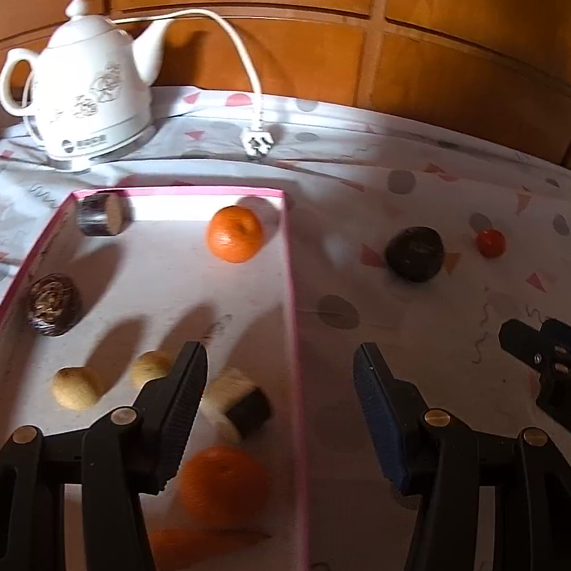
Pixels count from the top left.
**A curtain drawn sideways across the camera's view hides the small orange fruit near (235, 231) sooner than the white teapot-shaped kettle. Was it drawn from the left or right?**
right

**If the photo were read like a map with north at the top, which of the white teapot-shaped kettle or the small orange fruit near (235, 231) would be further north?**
the white teapot-shaped kettle

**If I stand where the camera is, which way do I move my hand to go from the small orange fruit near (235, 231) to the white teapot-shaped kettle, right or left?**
left

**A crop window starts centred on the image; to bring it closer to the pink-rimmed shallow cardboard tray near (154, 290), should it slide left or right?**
left

